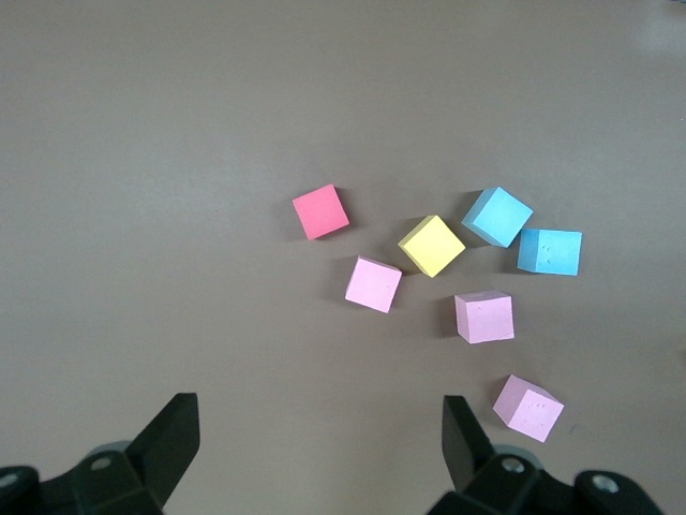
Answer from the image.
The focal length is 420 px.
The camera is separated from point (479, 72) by 60.5 cm.
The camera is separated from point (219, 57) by 60.0 cm.
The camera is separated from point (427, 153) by 61.6 cm.
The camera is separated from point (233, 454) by 65.7 cm.
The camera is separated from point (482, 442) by 11.7 cm.
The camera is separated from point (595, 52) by 60.3 cm.
